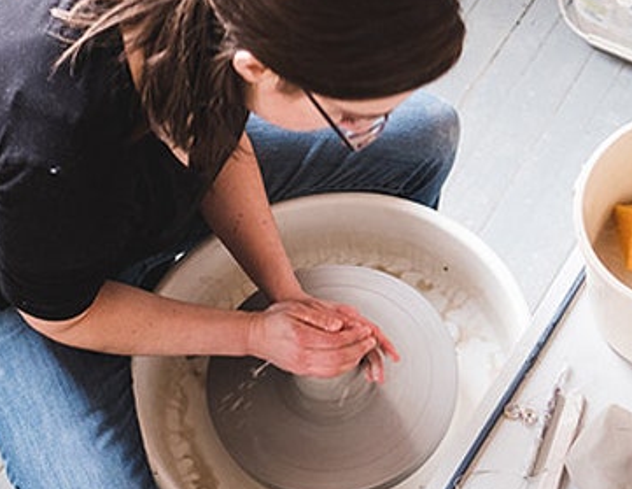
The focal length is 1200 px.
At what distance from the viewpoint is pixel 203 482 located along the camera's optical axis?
1413mm

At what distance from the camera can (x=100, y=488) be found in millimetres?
1295

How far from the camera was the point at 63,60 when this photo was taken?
1.08 metres

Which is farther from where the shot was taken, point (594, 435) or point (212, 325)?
point (212, 325)

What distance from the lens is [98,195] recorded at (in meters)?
1.13

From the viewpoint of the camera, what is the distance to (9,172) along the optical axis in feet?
3.59

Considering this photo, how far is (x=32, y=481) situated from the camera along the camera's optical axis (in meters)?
1.32

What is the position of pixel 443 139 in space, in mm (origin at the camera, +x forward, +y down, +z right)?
(1505, -130, 159)

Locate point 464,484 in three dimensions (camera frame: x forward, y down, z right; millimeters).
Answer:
(1049, 212, 131)

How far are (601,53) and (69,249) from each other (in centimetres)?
130

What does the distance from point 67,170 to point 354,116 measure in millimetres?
276

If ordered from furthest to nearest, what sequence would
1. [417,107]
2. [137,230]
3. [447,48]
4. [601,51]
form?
[601,51] > [417,107] > [137,230] > [447,48]

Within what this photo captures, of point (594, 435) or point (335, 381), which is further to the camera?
point (335, 381)

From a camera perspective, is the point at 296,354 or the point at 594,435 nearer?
the point at 594,435

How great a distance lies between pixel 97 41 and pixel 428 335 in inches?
20.0

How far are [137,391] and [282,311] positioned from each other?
0.20 metres

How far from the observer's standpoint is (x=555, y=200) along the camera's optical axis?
2.00 metres

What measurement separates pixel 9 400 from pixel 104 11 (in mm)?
493

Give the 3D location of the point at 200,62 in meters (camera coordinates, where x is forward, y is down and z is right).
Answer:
(1.03, -0.15, -0.10)

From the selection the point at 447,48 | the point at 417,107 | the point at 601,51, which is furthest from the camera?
the point at 601,51

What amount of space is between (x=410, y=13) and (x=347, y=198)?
56 cm

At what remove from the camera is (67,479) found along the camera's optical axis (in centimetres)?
130

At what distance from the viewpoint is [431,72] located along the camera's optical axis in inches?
37.8
